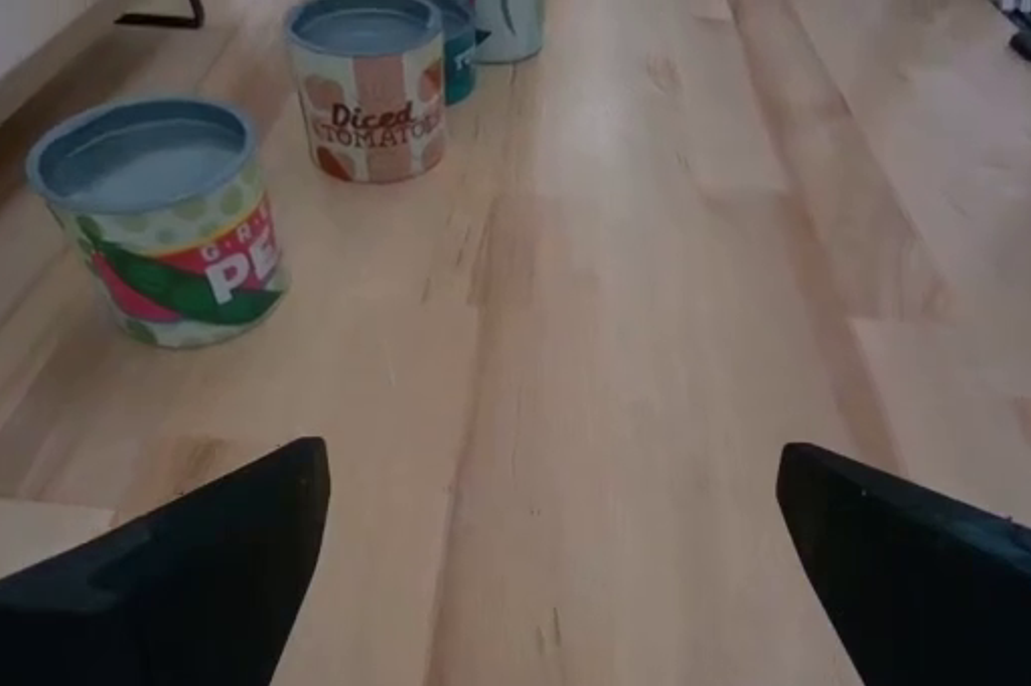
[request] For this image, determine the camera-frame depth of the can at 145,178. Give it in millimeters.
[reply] Estimated at 205 millimeters.
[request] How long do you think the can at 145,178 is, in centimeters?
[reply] Approximately 8.3 centimeters.
